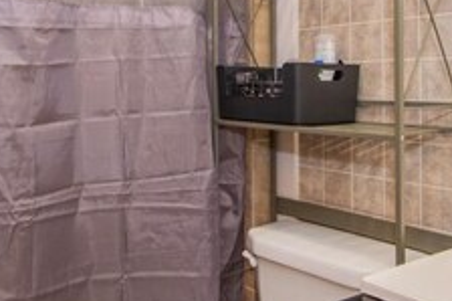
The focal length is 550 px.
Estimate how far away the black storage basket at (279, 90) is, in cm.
137.6
